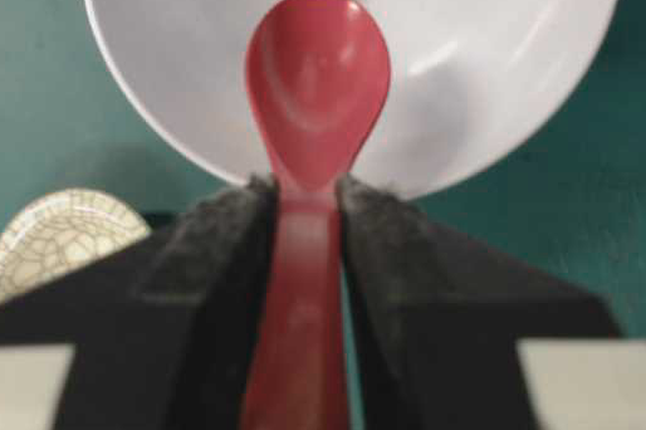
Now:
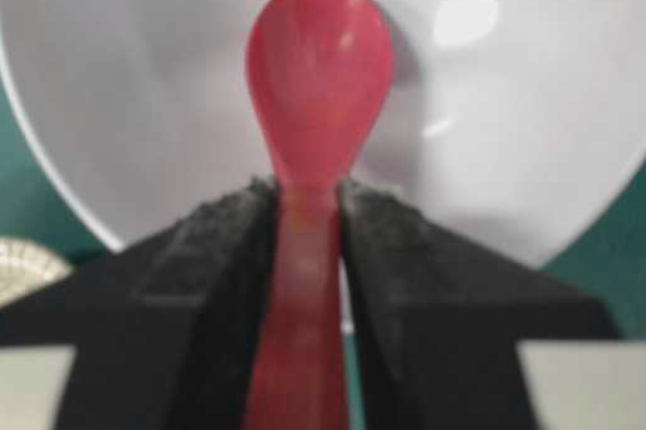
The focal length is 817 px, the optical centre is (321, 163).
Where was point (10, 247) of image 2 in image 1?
[82, 196]
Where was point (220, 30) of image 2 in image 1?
[250, 35]
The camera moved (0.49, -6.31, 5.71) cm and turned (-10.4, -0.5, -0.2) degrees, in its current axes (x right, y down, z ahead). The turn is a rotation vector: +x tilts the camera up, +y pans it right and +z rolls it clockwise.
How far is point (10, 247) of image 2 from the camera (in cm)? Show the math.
Match in image 1: (82, 196)
Lens distortion: small
With the camera's turn undone = (82, 196) rotated by (10.4, 0.5, 0.2) degrees = (88, 46)
Shift in y = 46 - 247 = -201 px
Pixels from centre = 46 - 163 = -117 px
Depth = (focal length * move down - pixels from centre * move ahead) / shift = (817 * (-6.31) - (-117) * 5.71) / (-201) = (-5155.27 - (-668.07)) / (-201) = -4487.2 / (-201) = 22.3 cm
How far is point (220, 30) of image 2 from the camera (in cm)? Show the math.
Match in image 1: (250, 35)
Lens distortion: small
With the camera's turn undone = (250, 35) rotated by (10.4, 0.5, 0.2) degrees = (255, -123)
Shift in y = -123 - 30 = -153 px
Pixels from centre = -123 - 163 = -286 px
Depth = (focal length * move down - pixels from centre * move ahead) / shift = (817 * (-6.31) - (-286) * 5.71) / (-153) = (-5155.27 - (-1633.06)) / (-153) = -3522.21 / (-153) = 23.0 cm
